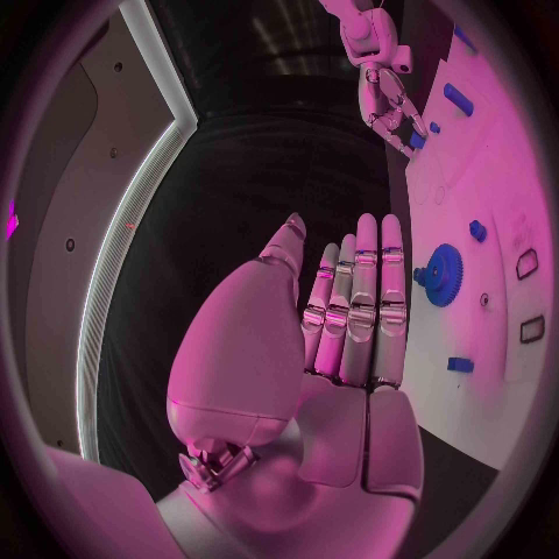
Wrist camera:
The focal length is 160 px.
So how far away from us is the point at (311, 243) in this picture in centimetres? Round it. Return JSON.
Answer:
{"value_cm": 60}
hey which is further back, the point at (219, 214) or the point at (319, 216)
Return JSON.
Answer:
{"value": "point at (219, 214)"}
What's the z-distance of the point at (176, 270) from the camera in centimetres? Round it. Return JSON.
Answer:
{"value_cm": 67}
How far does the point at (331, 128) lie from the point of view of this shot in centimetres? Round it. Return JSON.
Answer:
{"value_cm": 79}
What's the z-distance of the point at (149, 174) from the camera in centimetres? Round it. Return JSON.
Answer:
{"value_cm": 89}
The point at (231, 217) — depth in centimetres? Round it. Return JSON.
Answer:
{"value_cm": 70}
